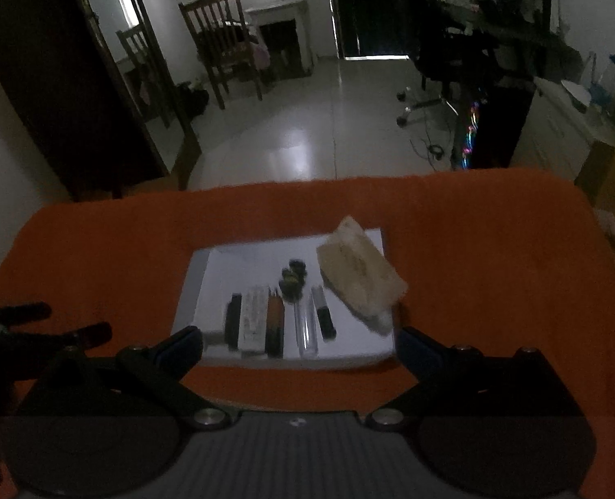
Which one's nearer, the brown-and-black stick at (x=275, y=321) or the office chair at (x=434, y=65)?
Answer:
brown-and-black stick
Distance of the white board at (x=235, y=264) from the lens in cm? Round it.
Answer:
58
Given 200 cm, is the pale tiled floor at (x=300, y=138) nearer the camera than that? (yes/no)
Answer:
Yes
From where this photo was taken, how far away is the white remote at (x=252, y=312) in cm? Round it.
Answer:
49
